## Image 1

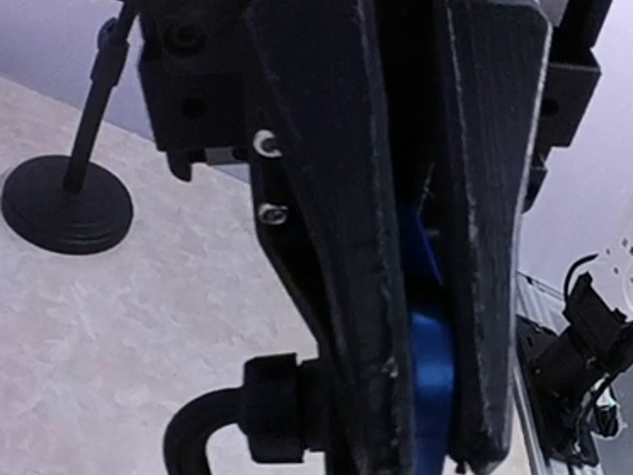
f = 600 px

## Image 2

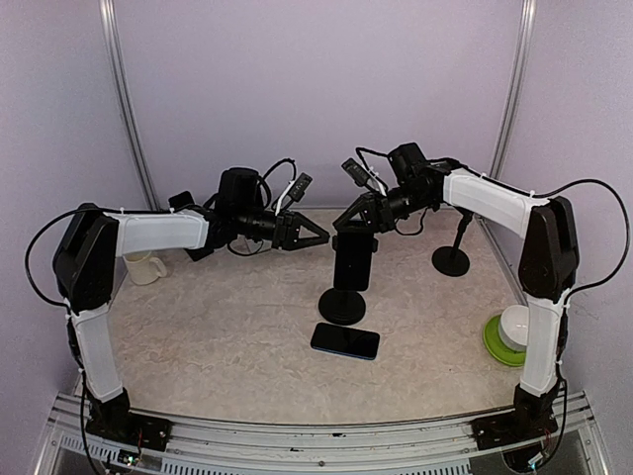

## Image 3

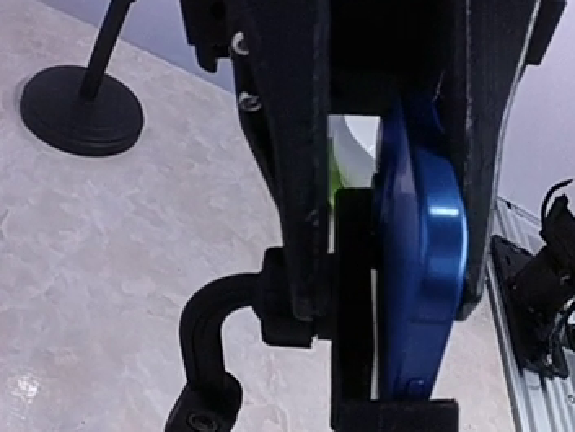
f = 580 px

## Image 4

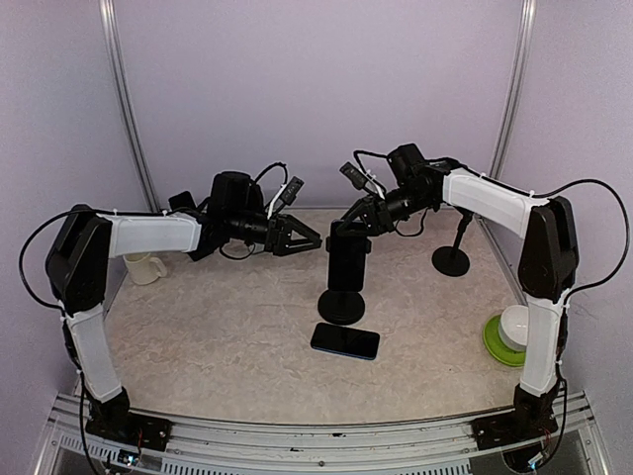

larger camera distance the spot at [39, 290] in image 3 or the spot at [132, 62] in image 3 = The spot at [132, 62] in image 3
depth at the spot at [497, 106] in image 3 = 4.0 inches
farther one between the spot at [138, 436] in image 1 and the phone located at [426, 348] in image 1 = The spot at [138, 436] in image 1
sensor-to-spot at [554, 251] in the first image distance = 29.8 inches
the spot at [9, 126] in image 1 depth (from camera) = 20.5 inches
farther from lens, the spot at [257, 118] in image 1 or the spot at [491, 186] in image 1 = The spot at [257, 118] in image 1
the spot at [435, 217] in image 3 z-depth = 3.6 inches
